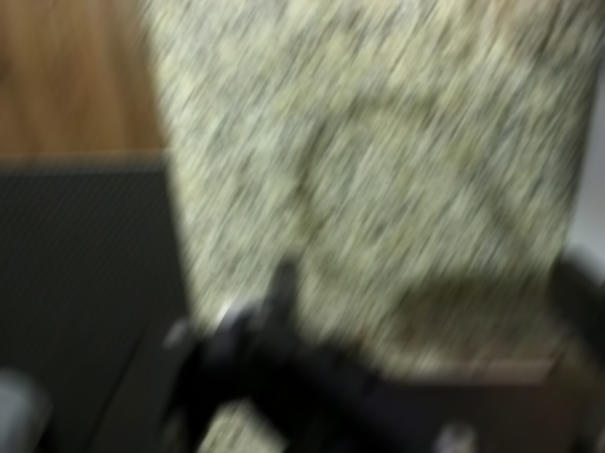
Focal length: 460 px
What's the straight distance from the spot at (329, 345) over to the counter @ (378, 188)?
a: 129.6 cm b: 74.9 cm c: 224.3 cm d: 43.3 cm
d
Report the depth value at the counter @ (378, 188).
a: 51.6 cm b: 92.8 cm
a
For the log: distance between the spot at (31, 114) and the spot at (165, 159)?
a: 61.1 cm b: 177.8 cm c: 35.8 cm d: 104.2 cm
c
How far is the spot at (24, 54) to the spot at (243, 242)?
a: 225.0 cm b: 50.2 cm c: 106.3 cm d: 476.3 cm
c
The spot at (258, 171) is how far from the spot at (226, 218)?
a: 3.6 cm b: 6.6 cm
b
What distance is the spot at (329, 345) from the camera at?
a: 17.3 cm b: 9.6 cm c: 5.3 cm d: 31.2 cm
b
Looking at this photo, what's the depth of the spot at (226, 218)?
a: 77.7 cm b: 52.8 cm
b
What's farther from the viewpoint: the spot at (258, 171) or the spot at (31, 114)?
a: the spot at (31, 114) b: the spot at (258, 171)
a
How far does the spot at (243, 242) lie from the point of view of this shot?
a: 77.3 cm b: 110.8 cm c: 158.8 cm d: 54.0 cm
d
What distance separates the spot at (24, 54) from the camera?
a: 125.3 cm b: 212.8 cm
a
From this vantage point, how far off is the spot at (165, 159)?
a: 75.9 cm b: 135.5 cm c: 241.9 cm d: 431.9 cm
b
